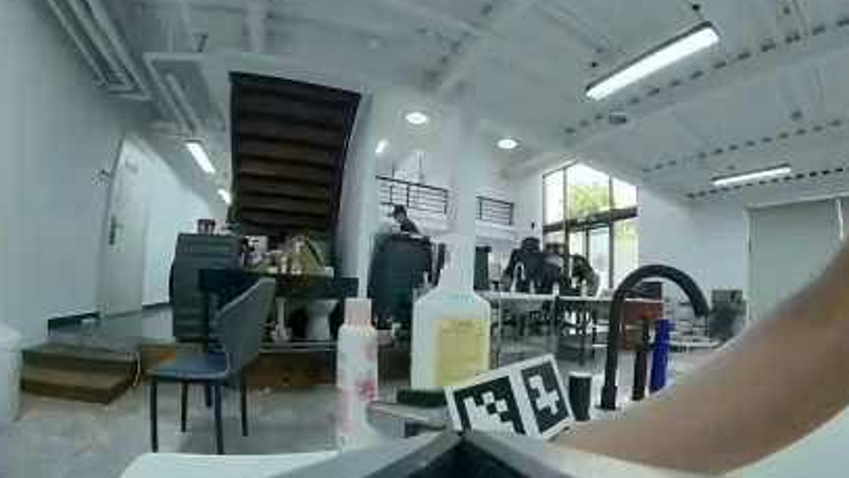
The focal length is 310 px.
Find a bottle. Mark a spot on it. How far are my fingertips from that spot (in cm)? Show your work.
Where the fingertips would meet: at (468, 426), depth ~ 11.0 cm
Bottle: at (449, 339), depth ~ 40.1 cm
Ahead = object depth - fingertip depth = 40.1 - 11.0 = 29.1 cm
Right of the fingertips ~ -0.4 cm
Down from the fingertips ~ 2.1 cm
Straight-line distance = sqrt(ahead**2 + right**2 + down**2) = sqrt(29.1**2 + (-0.4)**2 + 2.1**2) = 29.2 cm
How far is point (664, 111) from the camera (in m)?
2.62
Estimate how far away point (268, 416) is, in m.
1.66
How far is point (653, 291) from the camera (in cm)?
515.1
